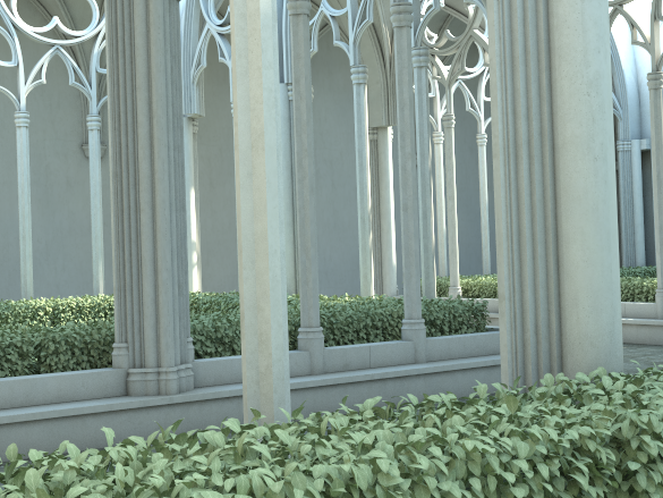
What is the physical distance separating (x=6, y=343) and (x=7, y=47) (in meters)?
13.9

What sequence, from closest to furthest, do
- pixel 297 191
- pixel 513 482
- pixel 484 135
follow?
1. pixel 513 482
2. pixel 297 191
3. pixel 484 135

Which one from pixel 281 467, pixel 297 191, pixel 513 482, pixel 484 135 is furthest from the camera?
pixel 484 135

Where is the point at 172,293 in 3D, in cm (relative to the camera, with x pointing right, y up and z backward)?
(-137, -38, -862)

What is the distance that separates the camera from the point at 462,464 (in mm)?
3159

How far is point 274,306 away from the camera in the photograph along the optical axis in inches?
156

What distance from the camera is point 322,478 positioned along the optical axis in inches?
112

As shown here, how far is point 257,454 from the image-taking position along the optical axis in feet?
10.9

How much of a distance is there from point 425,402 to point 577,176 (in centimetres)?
150

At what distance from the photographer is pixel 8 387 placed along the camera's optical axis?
7915 millimetres

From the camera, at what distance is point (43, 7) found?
69.1 ft

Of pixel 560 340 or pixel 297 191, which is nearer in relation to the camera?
pixel 560 340

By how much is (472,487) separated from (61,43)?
15.3 meters

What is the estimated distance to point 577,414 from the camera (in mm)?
3839

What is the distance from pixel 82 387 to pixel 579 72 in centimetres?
520

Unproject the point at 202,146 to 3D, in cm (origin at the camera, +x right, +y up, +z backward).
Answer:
(-301, 238, -2328)

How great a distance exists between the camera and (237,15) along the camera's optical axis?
3970 mm

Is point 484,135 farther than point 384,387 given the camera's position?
Yes

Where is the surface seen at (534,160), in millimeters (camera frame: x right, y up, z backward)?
(948, 415, -4764)

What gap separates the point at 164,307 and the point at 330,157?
17183mm

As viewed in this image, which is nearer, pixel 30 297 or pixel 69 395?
pixel 69 395

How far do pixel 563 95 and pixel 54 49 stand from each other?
13817 mm

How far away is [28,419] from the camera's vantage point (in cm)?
765
